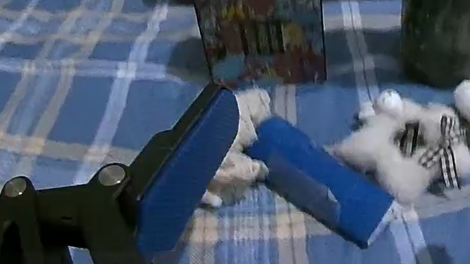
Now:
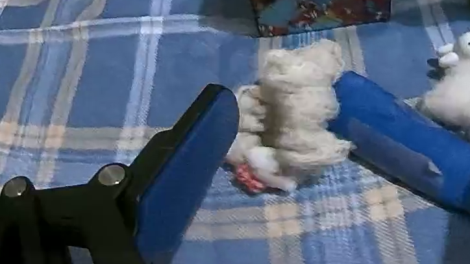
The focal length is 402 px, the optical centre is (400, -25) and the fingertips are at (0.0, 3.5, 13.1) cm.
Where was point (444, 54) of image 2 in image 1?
[363, 108]
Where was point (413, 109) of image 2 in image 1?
[327, 151]
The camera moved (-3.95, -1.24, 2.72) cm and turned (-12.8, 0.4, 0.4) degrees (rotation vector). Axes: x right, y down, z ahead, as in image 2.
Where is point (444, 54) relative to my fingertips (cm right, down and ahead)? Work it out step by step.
Match in image 1: (363, 108)
Lens distortion: small
Corrected for the turn = (363, 108) rotated by (12.8, -0.4, -0.4) degrees = (363, 14)
Parallax in x = 363 - 444 = -81 px
Pixels from centre = 363 - 400 = -37 px
Depth = (focal length × move right - pixels from centre × move ahead) / parallax = (402 × (-3.95) - (-37) × 2.72) / (-81) = (-1587.9 - (-100.64)) / (-81) = -1487.26 / (-81) = 18.4 cm
Right of the camera = (x - centre x) × depth / focal length = (444 - 400) × 18.4 / 402 = 2.0 cm
Down from the camera = (y - centre y) × depth / focal length = (54 - (-25)) × 18.4 / 402 = 3.6 cm
From the fingertips = (right, down, depth) - fingertips = (2.0, 3.6, 18.4) - (0.0, 3.5, 13.1) = (2.0, 0.1, 5.3) cm
Between the fingers? no
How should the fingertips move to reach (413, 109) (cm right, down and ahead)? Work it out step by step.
Match in image 1: (327, 151)
Lens distortion: too large to triangulate
Estimated depth ≈ 15.0 cm
Right of the camera ≈ 0.5 cm
Down from the camera ≈ 5.2 cm
From the fingertips = (right, down, depth) - fingertips = (0.5, 5.2, 15.0) - (0.0, 3.5, 13.1) = (0.5, 1.7, 1.9) cm
Between the fingers? no
